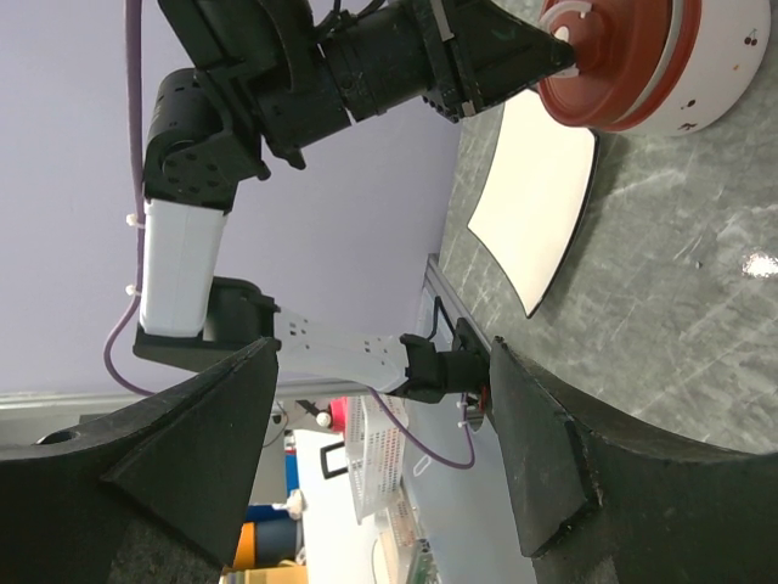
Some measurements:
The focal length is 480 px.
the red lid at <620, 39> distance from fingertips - 26.5 centimeters
